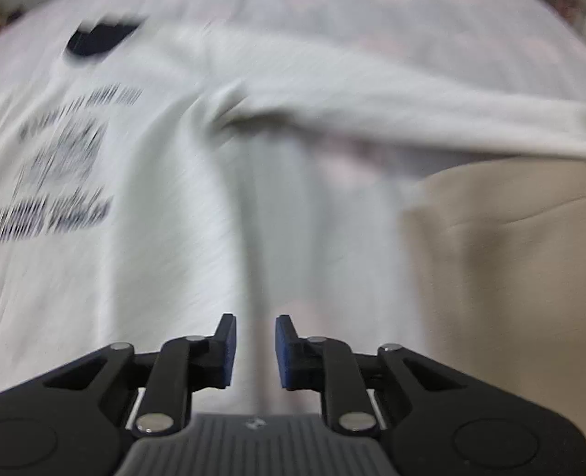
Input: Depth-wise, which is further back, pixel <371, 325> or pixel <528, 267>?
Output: pixel <371, 325>
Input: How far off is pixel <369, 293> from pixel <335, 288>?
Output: roughly 0.027 m
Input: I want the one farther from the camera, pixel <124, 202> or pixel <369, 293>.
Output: pixel <124, 202>
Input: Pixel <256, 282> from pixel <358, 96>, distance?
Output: roughly 0.186 m
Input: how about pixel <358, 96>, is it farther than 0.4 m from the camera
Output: no
